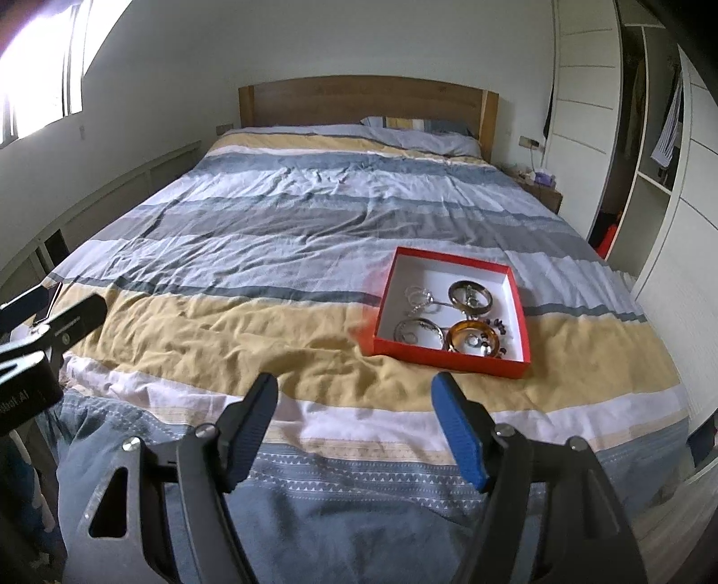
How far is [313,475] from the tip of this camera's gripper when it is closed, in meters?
0.15

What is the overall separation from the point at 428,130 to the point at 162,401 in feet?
6.20

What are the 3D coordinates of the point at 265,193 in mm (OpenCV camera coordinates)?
(-280, -340, 782)

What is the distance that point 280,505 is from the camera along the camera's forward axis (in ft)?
0.61

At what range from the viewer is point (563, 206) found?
4.702ft

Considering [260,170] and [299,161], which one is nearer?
[260,170]

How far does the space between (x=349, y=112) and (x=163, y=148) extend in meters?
1.37

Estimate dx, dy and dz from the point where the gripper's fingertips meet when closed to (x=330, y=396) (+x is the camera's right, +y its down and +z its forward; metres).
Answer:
(-0.029, 0.070, 0.168)

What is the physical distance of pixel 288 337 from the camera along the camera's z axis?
0.36 meters

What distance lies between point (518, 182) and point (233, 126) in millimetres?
2149

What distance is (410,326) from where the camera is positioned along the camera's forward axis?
0.38m

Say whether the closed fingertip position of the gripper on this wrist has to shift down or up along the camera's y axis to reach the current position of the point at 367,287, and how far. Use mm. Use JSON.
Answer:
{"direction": "up", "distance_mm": 60}

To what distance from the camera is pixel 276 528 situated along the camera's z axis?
0.551ft

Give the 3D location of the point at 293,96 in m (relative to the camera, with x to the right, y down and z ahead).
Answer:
(-0.438, -1.454, 1.519)

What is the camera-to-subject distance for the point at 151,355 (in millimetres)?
315

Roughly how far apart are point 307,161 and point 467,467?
1.28 m

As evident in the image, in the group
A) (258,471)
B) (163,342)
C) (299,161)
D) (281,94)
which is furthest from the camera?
(281,94)

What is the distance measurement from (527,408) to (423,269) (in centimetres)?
29.2

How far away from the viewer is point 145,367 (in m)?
0.30

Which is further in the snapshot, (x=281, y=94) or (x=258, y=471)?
(x=281, y=94)

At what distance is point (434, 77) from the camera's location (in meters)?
1.36

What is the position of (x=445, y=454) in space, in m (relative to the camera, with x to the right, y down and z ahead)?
(0.087, 0.147, 0.226)

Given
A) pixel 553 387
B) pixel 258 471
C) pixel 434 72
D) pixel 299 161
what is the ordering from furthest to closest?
1. pixel 434 72
2. pixel 299 161
3. pixel 553 387
4. pixel 258 471

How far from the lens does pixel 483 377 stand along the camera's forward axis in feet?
1.01

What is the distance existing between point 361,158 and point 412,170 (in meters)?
0.26

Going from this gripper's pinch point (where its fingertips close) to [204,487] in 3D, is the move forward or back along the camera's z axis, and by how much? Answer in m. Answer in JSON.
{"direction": "back", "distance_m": 0.080}
